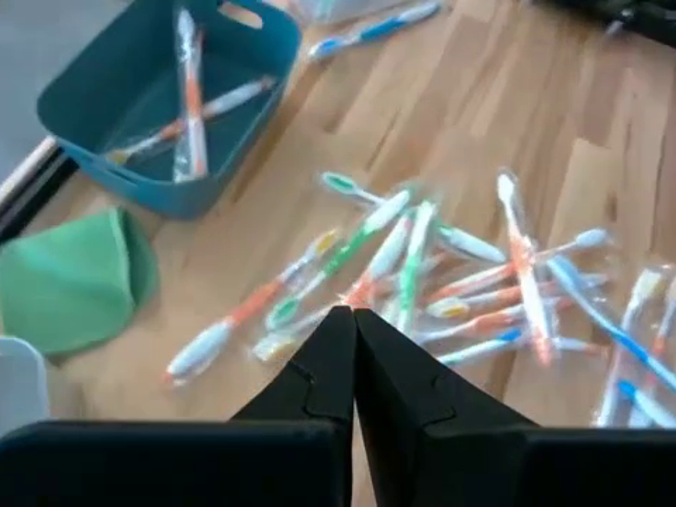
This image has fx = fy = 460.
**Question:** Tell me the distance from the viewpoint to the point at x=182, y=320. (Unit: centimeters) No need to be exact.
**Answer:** About 35 centimeters

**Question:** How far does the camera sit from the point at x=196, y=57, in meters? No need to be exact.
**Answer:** About 0.41 meters

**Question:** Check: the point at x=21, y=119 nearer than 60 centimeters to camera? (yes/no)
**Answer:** No

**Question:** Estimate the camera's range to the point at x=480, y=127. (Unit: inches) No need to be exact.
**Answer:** About 19 inches

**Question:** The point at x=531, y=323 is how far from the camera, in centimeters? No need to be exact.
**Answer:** About 37 centimeters

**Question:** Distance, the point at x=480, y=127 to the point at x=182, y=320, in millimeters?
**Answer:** About 348 millimeters

